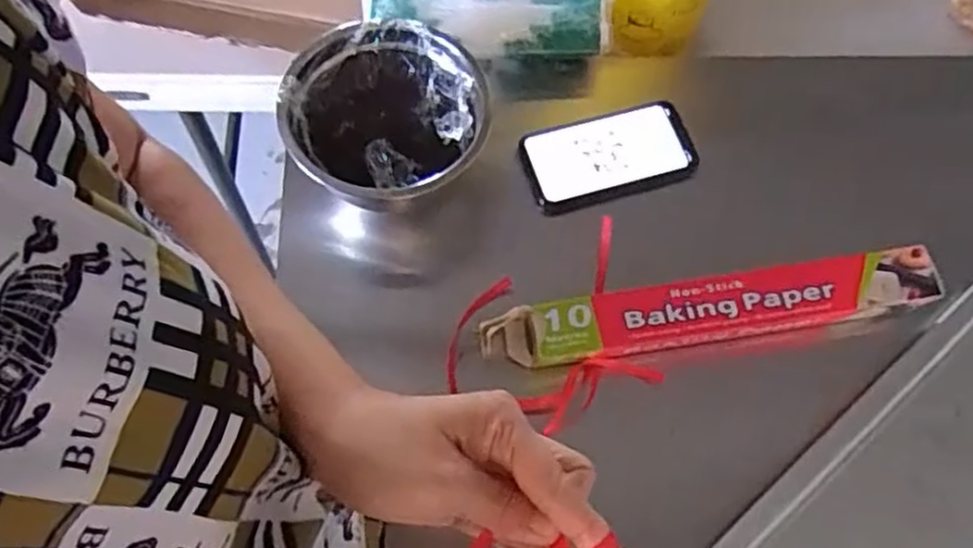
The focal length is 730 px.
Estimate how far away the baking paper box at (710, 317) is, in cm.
54.8
